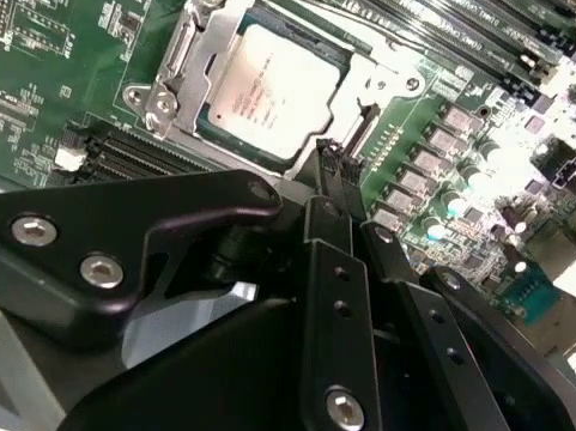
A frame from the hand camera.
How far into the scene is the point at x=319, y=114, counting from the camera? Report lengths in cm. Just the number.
18.2

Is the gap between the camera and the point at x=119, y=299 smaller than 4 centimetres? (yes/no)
no

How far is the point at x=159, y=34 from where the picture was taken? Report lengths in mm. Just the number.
175

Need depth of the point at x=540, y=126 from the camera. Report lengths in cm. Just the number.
19.0

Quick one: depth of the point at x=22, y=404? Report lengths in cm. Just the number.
7.0

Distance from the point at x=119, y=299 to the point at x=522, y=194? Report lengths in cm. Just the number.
18.9

